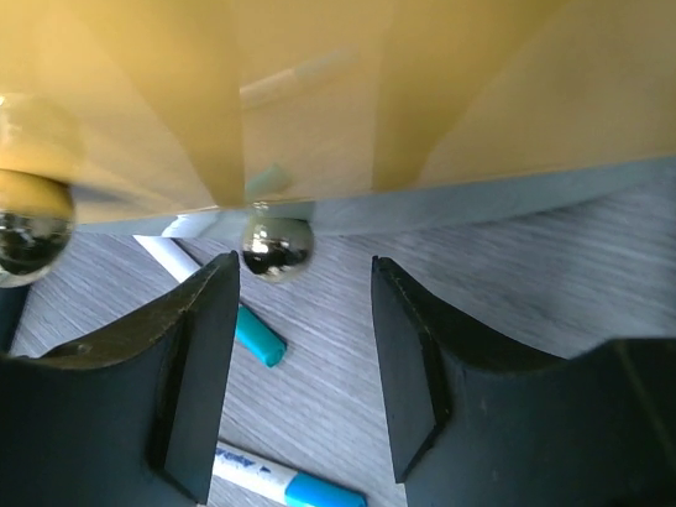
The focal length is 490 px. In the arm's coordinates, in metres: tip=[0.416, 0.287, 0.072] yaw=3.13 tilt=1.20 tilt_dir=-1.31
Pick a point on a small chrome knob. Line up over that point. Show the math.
Small chrome knob: at (0, 224)
Going straight down, the gripper lands at: (301, 269)
Offset right in the picture ≈ -0.017 m
Offset up in the picture ≈ 0.002 m
Picture right, in the arm's axes = (cos(yaw), sin(yaw)) = (cos(3.13), sin(3.13)) = (-1.000, 0.012)
Picture up, in the arm's axes = (-sin(yaw), cos(yaw)) = (-0.012, -1.000)
Move = offset right * picture right + offset up * picture up = -0.017 * (-1.000, 0.012) + 0.002 * (-0.012, -1.000) = (0.017, -0.002) m
Target = tip + move = (0.416, 0.287) + (0.017, -0.002) = (0.433, 0.285) m
Length of the move = sqrt(0.017^2 + (-0.002)^2) = 0.017 m
Lined up already (within 0.02 m)? 0.017 < 0.02, so yes
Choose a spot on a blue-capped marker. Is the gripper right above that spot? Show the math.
Blue-capped marker: at (293, 489)
Going straight down, the gripper lands at: (301, 269)
Offset right in the picture ≈ -0.035 m
Offset up in the picture ≈ -0.079 m
Picture right, in the arm's axes = (cos(yaw), sin(yaw)) = (cos(3.13), sin(3.13)) = (-1.000, 0.012)
Picture up, in the arm's axes = (-sin(yaw), cos(yaw)) = (-0.012, -1.000)
Move = offset right * picture right + offset up * picture up = -0.035 * (-1.000, 0.012) + (-0.079) * (-0.012, -1.000) = (0.036, 0.079) m
Target = tip + move = (0.416, 0.287) + (0.036, 0.079) = (0.452, 0.366) m
Length of the move = sqrt(0.036^2 + 0.079^2) = 0.087 m
Lined up (within 0.02 m)? 0.087 >= 0.02, so no
